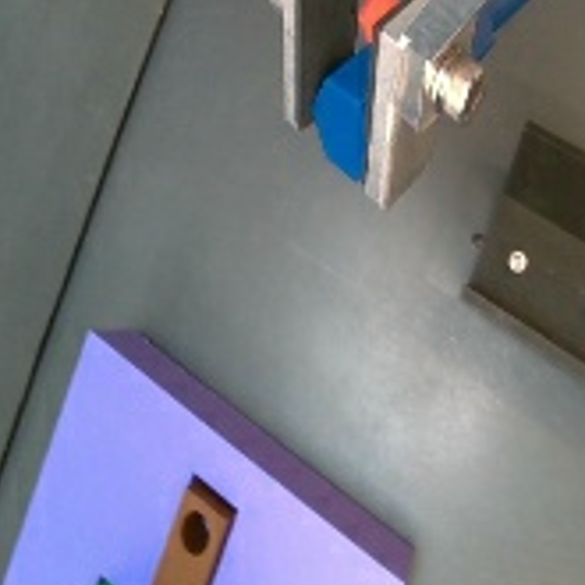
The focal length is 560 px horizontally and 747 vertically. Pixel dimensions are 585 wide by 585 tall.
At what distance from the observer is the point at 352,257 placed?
14.75 inches

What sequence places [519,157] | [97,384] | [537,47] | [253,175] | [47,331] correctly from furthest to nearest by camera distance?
[47,331], [253,175], [97,384], [537,47], [519,157]

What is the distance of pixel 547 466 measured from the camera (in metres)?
0.333

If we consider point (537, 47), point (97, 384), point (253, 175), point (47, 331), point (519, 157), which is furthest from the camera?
point (47, 331)

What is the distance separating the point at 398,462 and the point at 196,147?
223mm

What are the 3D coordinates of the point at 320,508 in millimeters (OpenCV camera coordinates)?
(17, 95, 332)

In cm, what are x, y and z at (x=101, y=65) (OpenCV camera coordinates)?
(-14.2, -12.7, 41.1)

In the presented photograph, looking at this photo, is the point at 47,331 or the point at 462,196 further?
the point at 47,331

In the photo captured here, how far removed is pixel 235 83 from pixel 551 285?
0.241m

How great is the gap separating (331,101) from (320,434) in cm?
26.1

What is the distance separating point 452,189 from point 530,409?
0.114 metres

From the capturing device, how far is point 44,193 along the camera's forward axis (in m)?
0.417

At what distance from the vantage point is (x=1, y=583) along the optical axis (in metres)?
0.457

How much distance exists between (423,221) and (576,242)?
9.3 cm

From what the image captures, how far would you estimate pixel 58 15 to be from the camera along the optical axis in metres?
0.390

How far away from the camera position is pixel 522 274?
0.333 m

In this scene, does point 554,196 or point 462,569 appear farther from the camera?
point 462,569

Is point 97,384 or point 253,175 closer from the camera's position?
point 97,384

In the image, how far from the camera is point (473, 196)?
0.351 meters

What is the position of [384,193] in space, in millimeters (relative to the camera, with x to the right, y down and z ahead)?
(23, -18, 135)

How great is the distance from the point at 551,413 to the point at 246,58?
27.5cm

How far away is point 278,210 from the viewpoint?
0.393 metres

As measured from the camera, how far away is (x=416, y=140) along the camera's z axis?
13.3cm
